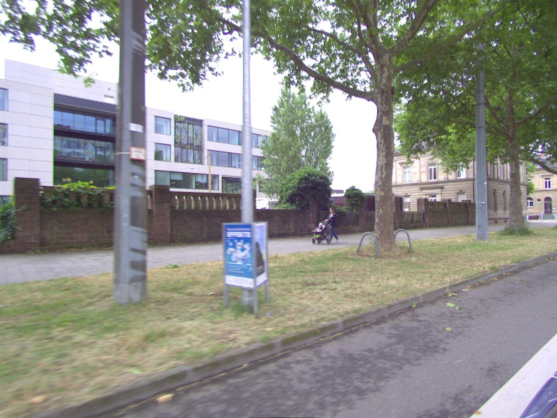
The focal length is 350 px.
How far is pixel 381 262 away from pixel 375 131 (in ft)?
13.7

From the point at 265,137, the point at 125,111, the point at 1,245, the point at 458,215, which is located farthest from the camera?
the point at 265,137

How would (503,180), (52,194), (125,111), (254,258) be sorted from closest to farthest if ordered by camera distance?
(125,111), (254,258), (52,194), (503,180)

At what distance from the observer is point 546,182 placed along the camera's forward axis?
229 ft

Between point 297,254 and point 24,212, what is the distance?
9.45 metres

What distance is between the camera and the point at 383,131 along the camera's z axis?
35.0 feet

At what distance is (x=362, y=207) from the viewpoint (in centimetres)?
2409

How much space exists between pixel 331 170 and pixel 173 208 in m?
25.2

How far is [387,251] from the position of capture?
10.2 metres

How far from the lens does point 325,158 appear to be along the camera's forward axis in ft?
122

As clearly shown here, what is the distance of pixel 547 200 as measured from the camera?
228ft

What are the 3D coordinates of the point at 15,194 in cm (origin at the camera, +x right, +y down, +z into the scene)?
(-891, -48, 1186)

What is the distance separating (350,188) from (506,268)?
1591 cm

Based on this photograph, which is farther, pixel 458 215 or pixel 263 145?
pixel 263 145

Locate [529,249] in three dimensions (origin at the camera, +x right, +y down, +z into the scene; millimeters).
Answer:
(8548, 1316, 11617)

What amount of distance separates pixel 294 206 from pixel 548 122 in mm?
19818

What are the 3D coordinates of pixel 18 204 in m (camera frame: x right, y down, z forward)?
(-8.84, -0.16, 11.91)

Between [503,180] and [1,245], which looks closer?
[1,245]

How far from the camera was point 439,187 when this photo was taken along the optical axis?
143ft

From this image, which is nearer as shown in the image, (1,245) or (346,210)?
(1,245)

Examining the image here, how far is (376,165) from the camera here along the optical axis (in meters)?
11.0

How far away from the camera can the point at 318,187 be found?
68.8ft

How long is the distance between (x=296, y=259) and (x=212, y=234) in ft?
25.5
